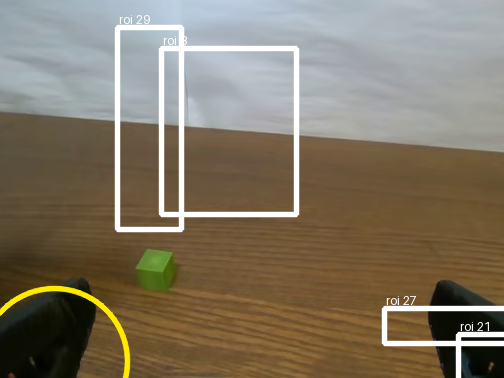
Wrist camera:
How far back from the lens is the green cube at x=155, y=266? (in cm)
30.6 centimeters
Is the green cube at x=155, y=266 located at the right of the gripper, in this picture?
No
